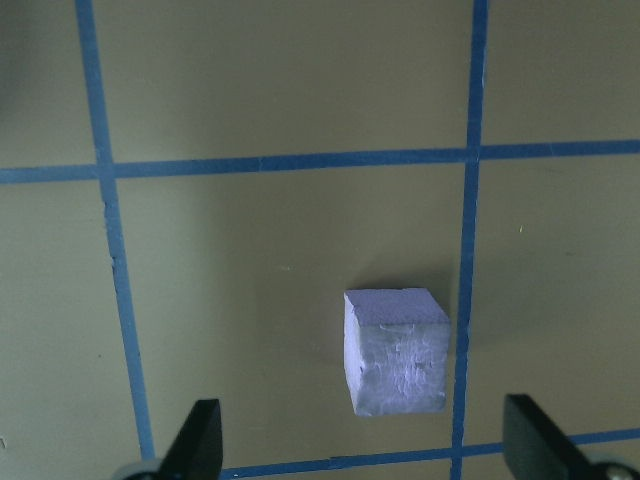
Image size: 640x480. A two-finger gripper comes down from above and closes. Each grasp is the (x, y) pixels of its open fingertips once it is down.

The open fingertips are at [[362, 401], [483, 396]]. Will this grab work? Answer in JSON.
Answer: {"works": false, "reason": "finger_hits_object"}

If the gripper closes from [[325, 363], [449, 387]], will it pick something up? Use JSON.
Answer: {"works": true}

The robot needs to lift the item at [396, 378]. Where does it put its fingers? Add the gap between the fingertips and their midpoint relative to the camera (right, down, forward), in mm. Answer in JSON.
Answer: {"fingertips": [[342, 389], [444, 300]], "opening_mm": 90, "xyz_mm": [44, 71, 305]}

